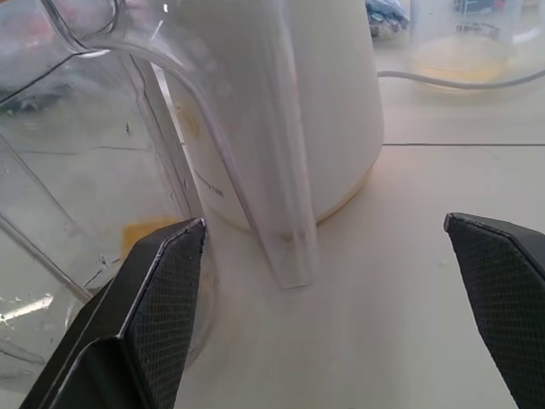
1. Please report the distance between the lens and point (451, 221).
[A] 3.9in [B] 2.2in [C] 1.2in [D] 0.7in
A
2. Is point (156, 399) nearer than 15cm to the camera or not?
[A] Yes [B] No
A
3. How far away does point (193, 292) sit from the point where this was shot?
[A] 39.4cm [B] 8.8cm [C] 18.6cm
B
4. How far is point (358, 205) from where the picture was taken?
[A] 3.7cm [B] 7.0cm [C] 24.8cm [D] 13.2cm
C
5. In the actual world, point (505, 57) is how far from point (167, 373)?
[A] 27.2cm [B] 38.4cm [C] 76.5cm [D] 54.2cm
B
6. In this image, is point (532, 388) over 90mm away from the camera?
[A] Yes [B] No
B
